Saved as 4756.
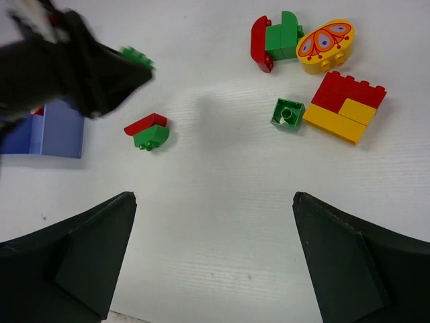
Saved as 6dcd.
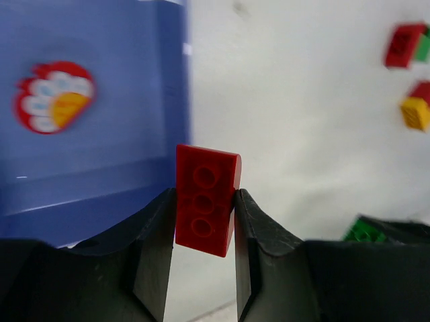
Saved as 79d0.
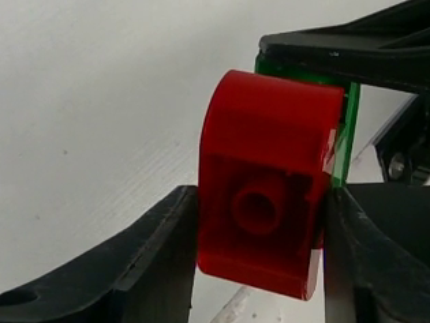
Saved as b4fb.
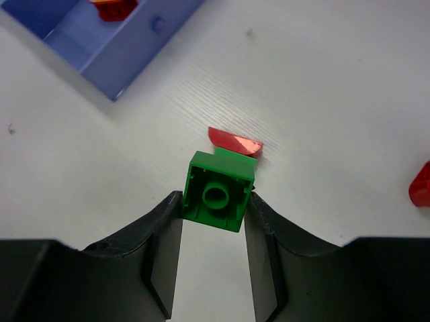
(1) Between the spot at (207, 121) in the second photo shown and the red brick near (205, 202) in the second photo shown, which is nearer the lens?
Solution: the red brick near (205, 202) in the second photo shown
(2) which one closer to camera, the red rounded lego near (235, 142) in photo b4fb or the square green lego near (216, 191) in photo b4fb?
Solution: the square green lego
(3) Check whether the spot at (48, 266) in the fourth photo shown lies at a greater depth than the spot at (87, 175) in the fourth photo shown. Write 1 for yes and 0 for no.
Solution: 0
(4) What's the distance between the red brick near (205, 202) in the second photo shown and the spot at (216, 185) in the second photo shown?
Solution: about 12 millimetres
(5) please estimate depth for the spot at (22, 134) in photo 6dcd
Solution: about 224 millimetres
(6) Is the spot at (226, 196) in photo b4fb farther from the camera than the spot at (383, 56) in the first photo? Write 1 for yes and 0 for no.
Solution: 0
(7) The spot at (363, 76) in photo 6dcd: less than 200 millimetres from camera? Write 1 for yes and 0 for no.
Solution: 0
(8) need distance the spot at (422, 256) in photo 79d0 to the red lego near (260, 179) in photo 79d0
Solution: about 58 millimetres
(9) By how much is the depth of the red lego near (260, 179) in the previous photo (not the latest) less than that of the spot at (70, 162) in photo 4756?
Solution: 380 millimetres
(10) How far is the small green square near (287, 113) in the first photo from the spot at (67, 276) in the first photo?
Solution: about 294 millimetres
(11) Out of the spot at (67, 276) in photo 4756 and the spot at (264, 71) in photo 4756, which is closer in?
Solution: the spot at (67, 276) in photo 4756
